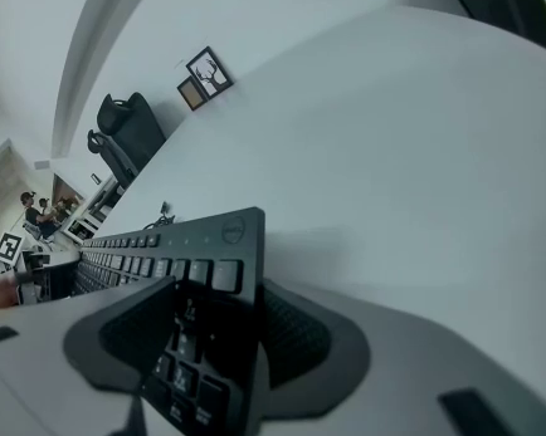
From the camera, how far is point column 157, row 107? Answer in inches.
32.5

I need to know which of point column 54, row 89 and point column 351, row 228 is farther from the camera.
point column 54, row 89

What is the depth value of point column 344, row 200? Answer in inches.
5.2

How far apart are the keyboard at pixel column 189, row 270 and point column 54, row 89 in real space, point to point? Answer in inches.
63.7

